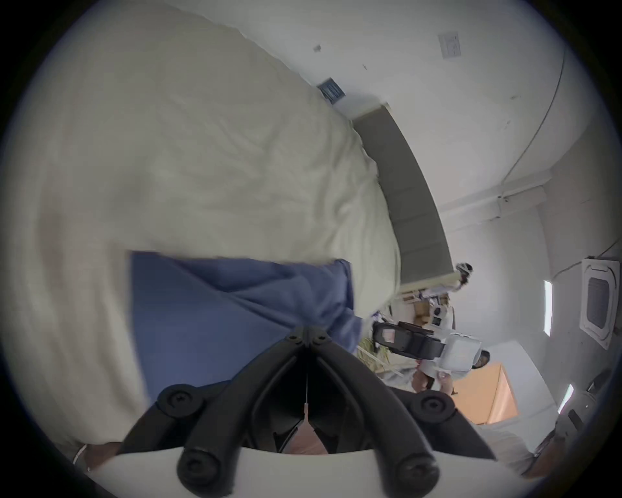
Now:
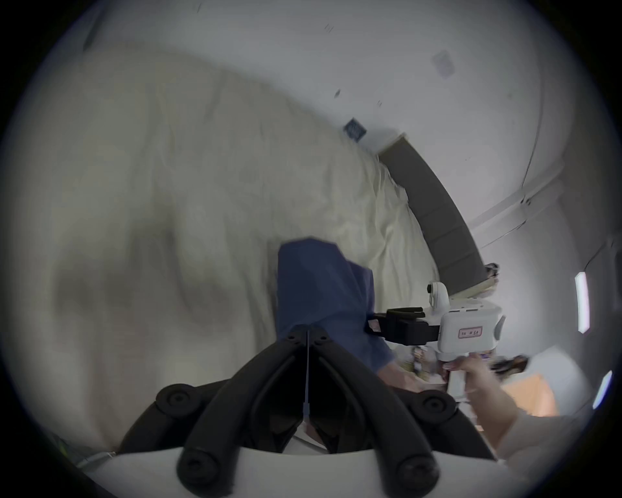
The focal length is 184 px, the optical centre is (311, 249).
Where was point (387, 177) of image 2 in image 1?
[358, 147]
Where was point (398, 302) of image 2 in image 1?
hidden
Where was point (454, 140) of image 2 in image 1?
[440, 123]
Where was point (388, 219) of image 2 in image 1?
[347, 197]
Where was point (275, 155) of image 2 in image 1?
[198, 120]
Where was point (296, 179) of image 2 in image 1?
[219, 148]
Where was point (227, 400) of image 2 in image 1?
on the gripper
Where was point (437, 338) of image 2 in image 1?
moved
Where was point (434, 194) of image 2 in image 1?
[408, 173]
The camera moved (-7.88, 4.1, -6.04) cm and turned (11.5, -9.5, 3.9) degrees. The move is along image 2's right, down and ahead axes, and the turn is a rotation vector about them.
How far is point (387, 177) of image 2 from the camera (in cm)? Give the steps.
Same point in image 1: (358, 147)
Lens distortion: too large to triangulate
Estimated depth ≈ 99.5 cm
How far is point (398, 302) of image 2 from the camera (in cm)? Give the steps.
Same point in image 1: hidden, so can't triangulate
Estimated depth ≈ 43.3 cm
